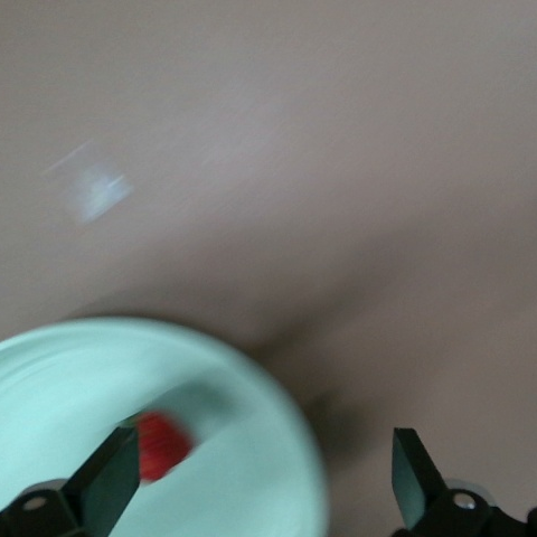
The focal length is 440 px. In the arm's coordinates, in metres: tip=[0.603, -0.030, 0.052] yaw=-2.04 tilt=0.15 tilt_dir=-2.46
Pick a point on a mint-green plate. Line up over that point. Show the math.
Mint-green plate: at (24, 411)
Spot straight below the gripper: (261, 395)
Gap right in the image ≈ -0.109 m
Gap up in the image ≈ -0.004 m
Image right, in the arm's axes = (cos(yaw), sin(yaw)) = (cos(-2.04), sin(-2.04)) = (-0.452, -0.892)
Image up, in the arm's axes = (-sin(yaw), cos(yaw)) = (0.892, -0.452)
Move = gap right · image right + gap up · image up = -0.109 · (-0.452, -0.892) + (-0.004) · (0.892, -0.452) = (0.046, 0.099) m
Target = tip + move = (0.603, -0.030) + (0.046, 0.099) = (0.649, 0.069) m
Distance to move = √(0.046² + 0.099²) = 0.109 m
Lined up already (within 0.02 m)? 0.109 ≥ 0.02, so no
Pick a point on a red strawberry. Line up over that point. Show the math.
Red strawberry: at (165, 444)
Spot straight below the gripper: (261, 395)
Gap right in the image ≈ -0.044 m
Gap up in the image ≈ -0.018 m
Image right, in the arm's axes = (cos(yaw), sin(yaw)) = (cos(-2.04), sin(-2.04)) = (-0.452, -0.892)
Image up, in the arm's axes = (-sin(yaw), cos(yaw)) = (0.892, -0.452)
Move = gap right · image right + gap up · image up = -0.044 · (-0.452, -0.892) + (-0.018) · (0.892, -0.452) = (0.004, 0.047) m
Target = tip + move = (0.603, -0.030) + (0.004, 0.047) = (0.607, 0.017) m
Distance to move = √(0.004² + 0.047²) = 0.047 m
Lined up already (within 0.02 m)? 0.047 ≥ 0.02, so no
